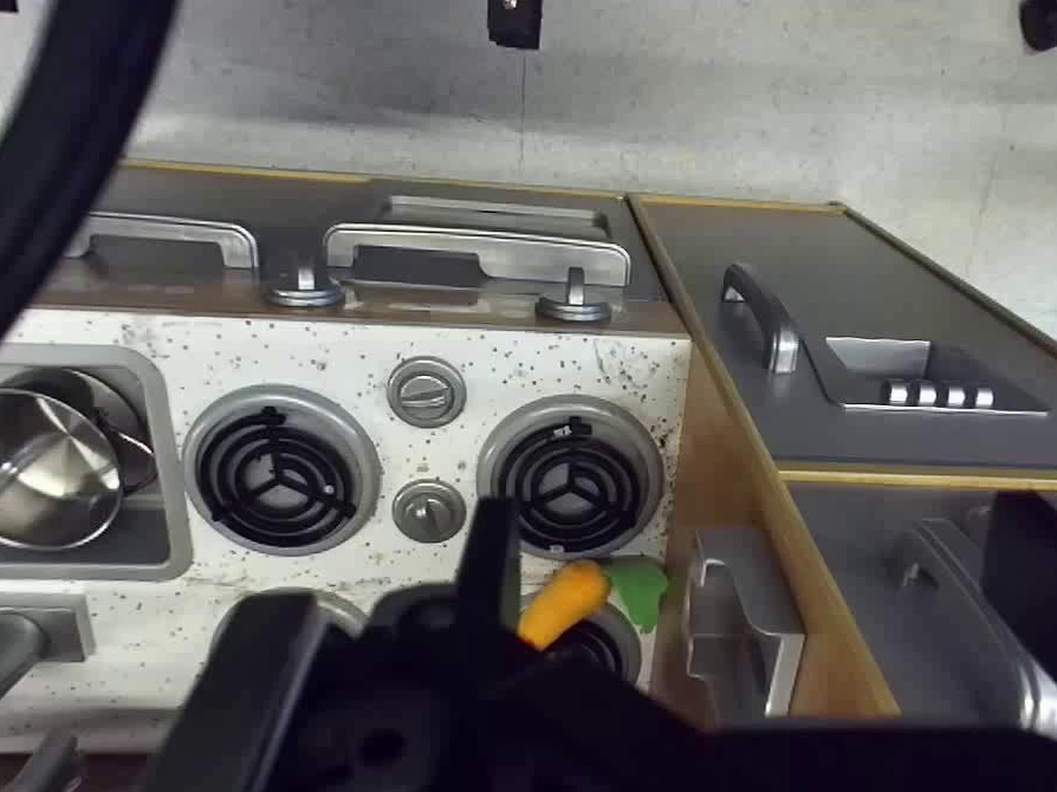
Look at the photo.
31 cm: is the burner seen at (280, 456) wider than that? (yes/no)

no

